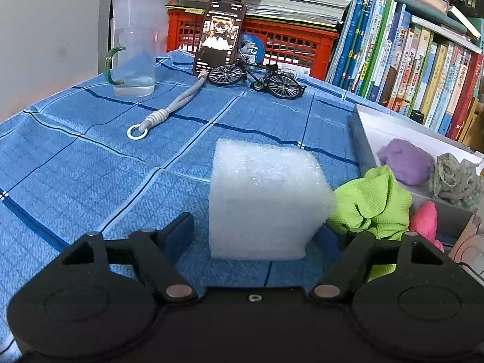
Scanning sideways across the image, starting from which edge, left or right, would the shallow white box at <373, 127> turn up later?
left
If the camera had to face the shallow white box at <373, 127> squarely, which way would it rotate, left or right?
right
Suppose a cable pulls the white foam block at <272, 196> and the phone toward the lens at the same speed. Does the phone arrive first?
no
